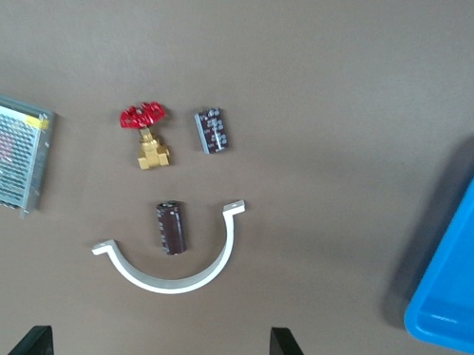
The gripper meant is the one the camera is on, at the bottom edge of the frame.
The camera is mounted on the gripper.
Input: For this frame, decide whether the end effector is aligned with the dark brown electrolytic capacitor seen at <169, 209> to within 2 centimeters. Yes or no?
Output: no
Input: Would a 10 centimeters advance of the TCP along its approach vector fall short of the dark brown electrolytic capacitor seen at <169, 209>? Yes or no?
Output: yes
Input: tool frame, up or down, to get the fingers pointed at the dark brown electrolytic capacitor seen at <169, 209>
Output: up
